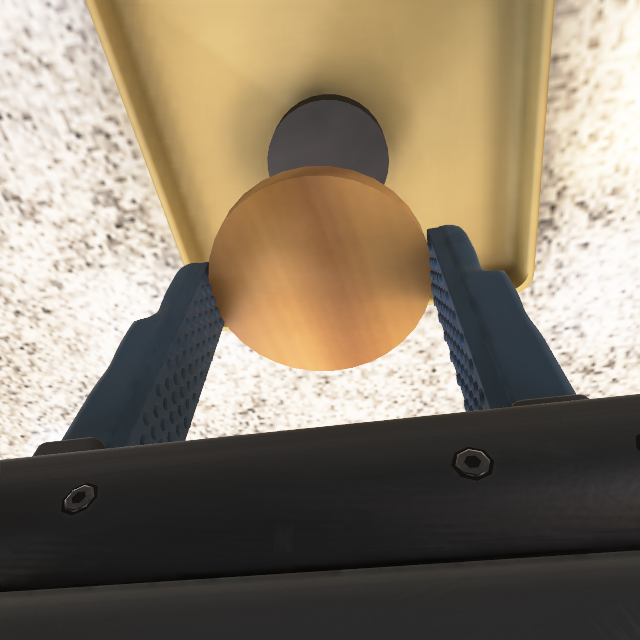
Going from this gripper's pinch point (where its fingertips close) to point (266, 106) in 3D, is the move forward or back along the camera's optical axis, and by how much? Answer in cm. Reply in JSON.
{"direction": "forward", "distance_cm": 10.6}

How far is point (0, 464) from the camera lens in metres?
0.073

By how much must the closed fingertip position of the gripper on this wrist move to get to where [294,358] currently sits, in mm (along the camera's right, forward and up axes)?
(-9, 9, -27)

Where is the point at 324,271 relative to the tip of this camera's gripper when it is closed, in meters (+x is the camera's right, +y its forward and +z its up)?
(0.001, -0.009, 0.000)

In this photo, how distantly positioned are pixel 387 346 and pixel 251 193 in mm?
64

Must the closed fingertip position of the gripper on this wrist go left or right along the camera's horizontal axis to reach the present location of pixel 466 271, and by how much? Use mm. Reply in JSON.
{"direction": "right", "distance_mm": 35}

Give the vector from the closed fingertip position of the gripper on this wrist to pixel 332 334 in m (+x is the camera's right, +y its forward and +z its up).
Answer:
(0.004, 0.003, -0.019)

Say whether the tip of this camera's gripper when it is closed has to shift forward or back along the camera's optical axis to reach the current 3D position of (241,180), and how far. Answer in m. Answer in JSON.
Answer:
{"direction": "forward", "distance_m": 0.129}

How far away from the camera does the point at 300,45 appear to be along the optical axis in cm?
24.2

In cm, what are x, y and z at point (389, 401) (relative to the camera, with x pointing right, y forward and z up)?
(5.4, 38.0, -6.3)

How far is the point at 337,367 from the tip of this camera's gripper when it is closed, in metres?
0.033

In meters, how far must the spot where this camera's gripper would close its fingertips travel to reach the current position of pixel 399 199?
0.033

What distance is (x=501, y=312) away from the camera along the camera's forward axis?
0.102 metres

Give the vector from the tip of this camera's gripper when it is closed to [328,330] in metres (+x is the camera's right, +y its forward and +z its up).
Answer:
(0.002, 0.002, -0.018)

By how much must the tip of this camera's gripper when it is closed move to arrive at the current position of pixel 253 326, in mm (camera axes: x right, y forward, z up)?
(-21, 3, -16)

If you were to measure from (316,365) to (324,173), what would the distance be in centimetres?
6.4

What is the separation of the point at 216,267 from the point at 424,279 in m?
0.061

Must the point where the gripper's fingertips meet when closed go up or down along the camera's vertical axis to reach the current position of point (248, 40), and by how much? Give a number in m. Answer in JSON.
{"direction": "up", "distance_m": 0.123}

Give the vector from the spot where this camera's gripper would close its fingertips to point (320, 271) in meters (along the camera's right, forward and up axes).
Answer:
(0.000, -0.009, 0.000)

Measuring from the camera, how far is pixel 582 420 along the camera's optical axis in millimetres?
60
